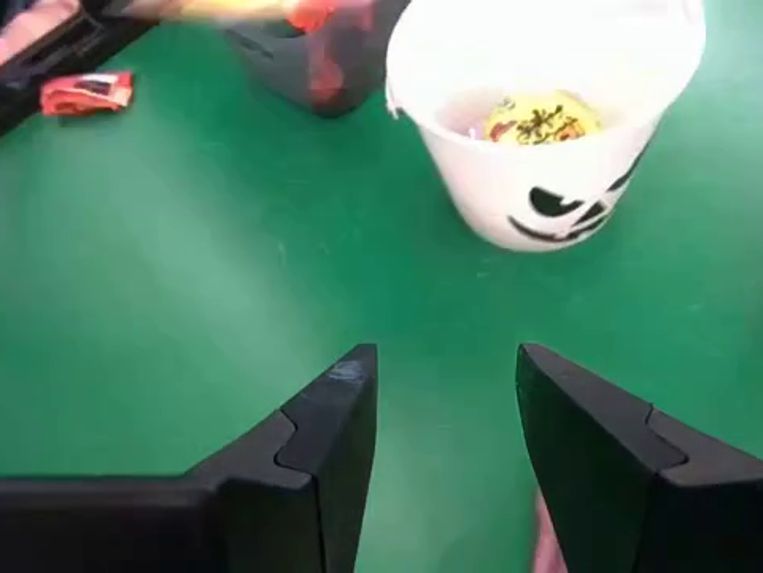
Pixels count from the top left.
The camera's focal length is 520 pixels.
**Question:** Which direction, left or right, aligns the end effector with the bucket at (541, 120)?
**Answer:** right

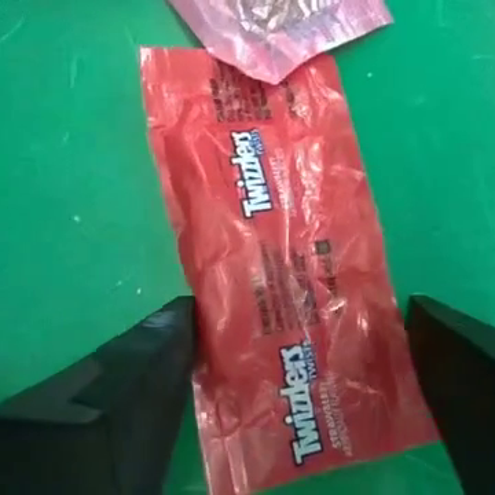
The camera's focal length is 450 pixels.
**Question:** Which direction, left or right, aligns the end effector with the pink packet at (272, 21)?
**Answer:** left

